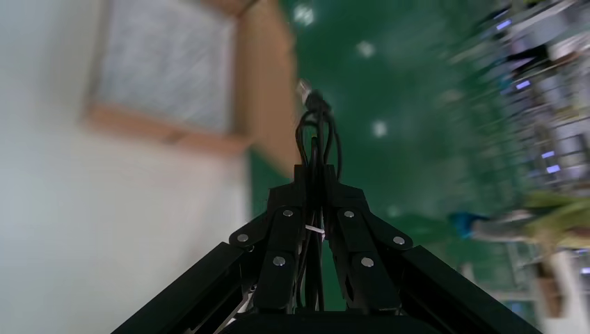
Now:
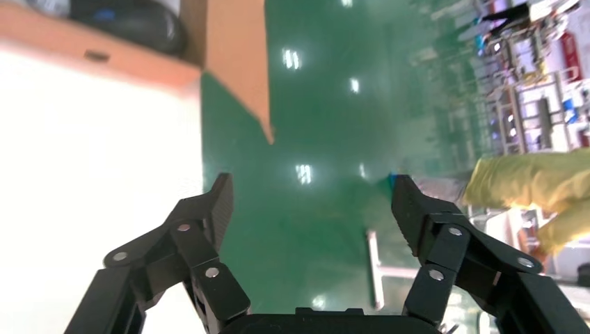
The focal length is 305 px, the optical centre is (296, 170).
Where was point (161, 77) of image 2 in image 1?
[217, 151]
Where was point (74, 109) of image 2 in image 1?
[154, 180]
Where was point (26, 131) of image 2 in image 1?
[122, 200]
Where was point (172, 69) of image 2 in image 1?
[225, 145]
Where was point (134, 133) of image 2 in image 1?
[196, 196]
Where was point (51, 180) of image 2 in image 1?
[138, 237]
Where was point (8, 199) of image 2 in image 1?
[109, 252]
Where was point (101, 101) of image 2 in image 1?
[172, 173]
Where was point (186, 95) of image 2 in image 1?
[235, 162]
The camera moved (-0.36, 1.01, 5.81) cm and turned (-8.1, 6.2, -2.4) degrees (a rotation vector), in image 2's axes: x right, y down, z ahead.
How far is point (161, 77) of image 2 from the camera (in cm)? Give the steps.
Same point in image 1: (217, 151)
Lens distortion: small
Corrected for the turn = (217, 151) rotated by (8.1, -6.2, 2.4) degrees = (180, 101)
Shift in y = 101 − 77 = 24 px
Pixels from centre = 101 − 170 = -69 px
Depth = (focal length × move down − pixels from centre × move ahead) / shift = (305 × 1.01 − (-69) × 5.81) / 24 = (308.05 − (-400.89)) / 24 = 708.94 / 24 = 29.5 cm
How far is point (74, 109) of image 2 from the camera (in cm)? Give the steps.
Same point in image 1: (154, 180)
Lens distortion: small
Corrected for the turn = (154, 180) rotated by (8.1, -6.2, 2.4) degrees = (111, 129)
Shift in x = 111 − 74 = 37 px
Pixels from centre = 111 − 296 = -185 px
Depth = (focal length × move right − pixels from centre × move ahead) / shift = (305 × (-0.36) − (-185) × 5.81) / 37 = (-109.8 − (-1074.85)) / 37 = 965.05 / 37 = 26.1 cm
